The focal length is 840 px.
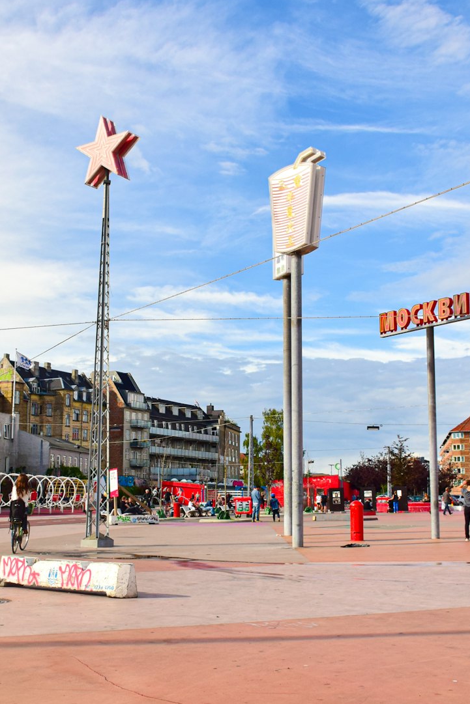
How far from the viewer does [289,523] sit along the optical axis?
1131 inches

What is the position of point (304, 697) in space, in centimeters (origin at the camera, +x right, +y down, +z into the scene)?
(54, 268, 648)

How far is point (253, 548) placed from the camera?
78.1 ft

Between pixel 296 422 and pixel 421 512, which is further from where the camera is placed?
pixel 421 512

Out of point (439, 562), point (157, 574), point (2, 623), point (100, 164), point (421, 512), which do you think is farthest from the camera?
point (421, 512)

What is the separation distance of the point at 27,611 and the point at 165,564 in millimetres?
7204

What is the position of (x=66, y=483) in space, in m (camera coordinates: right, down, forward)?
(-12.99, 10.13, 64.18)

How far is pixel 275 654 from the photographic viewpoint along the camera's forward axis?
8.20 metres

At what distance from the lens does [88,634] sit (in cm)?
913

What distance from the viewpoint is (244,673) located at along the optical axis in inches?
288

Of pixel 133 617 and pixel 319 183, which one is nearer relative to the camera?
pixel 133 617

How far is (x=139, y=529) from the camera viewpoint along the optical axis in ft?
113

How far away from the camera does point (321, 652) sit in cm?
833

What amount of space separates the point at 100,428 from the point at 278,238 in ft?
31.3

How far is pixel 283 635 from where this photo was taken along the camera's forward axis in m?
9.24

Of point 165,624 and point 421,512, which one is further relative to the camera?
point 421,512

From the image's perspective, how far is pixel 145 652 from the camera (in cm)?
821

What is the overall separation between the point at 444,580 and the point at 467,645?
6.80 meters

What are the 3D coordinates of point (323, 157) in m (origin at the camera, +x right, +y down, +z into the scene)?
(2.80, -6.21, 27.07)

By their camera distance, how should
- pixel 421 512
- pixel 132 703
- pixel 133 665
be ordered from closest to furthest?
pixel 132 703 → pixel 133 665 → pixel 421 512

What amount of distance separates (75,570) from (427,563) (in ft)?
30.6

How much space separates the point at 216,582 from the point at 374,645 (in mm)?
6229

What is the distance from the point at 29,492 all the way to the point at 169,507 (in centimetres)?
3525
